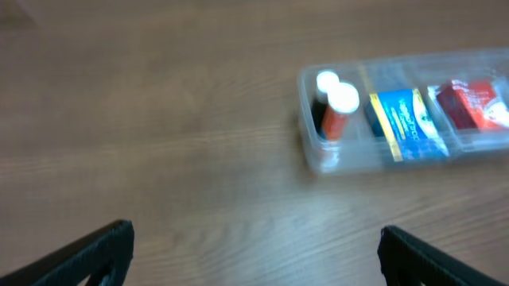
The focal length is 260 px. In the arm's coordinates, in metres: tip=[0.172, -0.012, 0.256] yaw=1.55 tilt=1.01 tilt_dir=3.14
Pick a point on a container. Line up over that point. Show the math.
Container: pixel (359, 153)
Going straight down, the gripper lands at: (260, 281)
Gap right in the picture ≈ 0.125 m
Gap up in the picture ≈ 0.136 m
Picture right, in the arm's axes = (cos(yaw), sin(yaw)) = (cos(1.55), sin(1.55)) = (0.021, 1.000)
Picture up, in the arm's axes = (-sin(yaw), cos(yaw)) = (-1.000, 0.021)
Move = gap right × picture right + gap up × picture up = 0.125 × (0.021, 1.000) + 0.136 × (-1.000, 0.021) = (-0.133, 0.128) m
Goal = tip + move = (0.172, -0.012) + (-0.133, 0.128) = (0.039, 0.116) m
Distance to move = √((-0.133)² + 0.128²) = 0.185 m
Lined up before the move (within 0.02 m)? 0.185 ≥ 0.02, so no
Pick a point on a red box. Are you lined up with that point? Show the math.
Red box: pixel (472, 104)
Going straight down, the gripper lands at: (260, 281)
Gap right in the picture ≈ 0.294 m
Gap up in the picture ≈ 0.209 m
Picture right, in the arm's axes = (cos(yaw), sin(yaw)) = (cos(1.55), sin(1.55)) = (0.021, 1.000)
Picture up, in the arm's axes = (-sin(yaw), cos(yaw)) = (-1.000, 0.021)
Move = gap right × picture right + gap up × picture up = 0.294 × (0.021, 1.000) + 0.209 × (-1.000, 0.021) = (-0.203, 0.298) m
Goal = tip + move = (0.172, -0.012) + (-0.203, 0.298) = (-0.031, 0.286) m
Distance to move = √((-0.203)² + 0.298²) = 0.361 m
Lined up (within 0.02 m)? 0.361 ≥ 0.02, so no
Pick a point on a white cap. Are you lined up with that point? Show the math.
White cap: pixel (342, 94)
Going straight down, the gripper lands at: (260, 281)
Gap right in the picture ≈ 0.095 m
Gap up in the picture ≈ 0.179 m
Picture right, in the arm's axes = (cos(yaw), sin(yaw)) = (cos(1.55), sin(1.55)) = (0.021, 1.000)
Picture up, in the arm's axes = (-sin(yaw), cos(yaw)) = (-1.000, 0.021)
Move = gap right × picture right + gap up × picture up = 0.095 × (0.021, 1.000) + 0.179 × (-1.000, 0.021) = (-0.177, 0.099) m
Goal = tip + move = (0.172, -0.012) + (-0.177, 0.099) = (-0.005, 0.087) m
Distance to move = √((-0.177)² + 0.099²) = 0.203 m
Lined up (within 0.02 m)? 0.203 ≥ 0.02, so no
